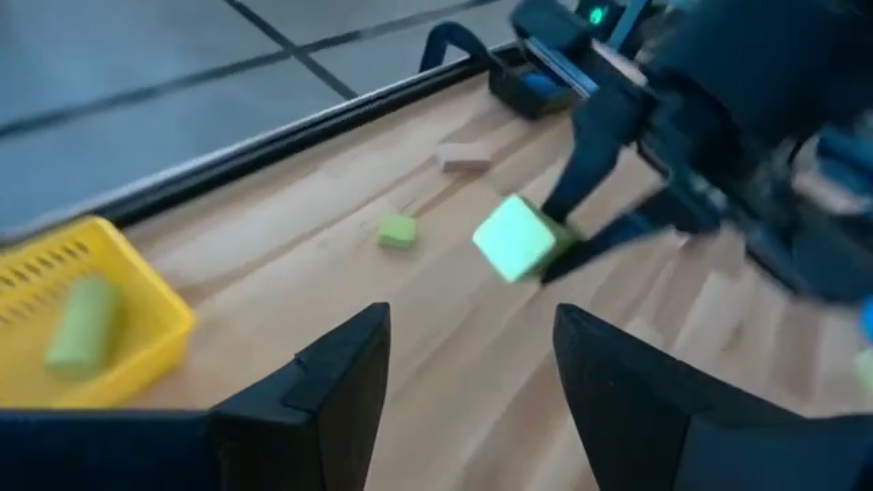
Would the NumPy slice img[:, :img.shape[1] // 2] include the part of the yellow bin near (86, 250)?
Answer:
Yes
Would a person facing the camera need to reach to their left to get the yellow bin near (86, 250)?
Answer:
No
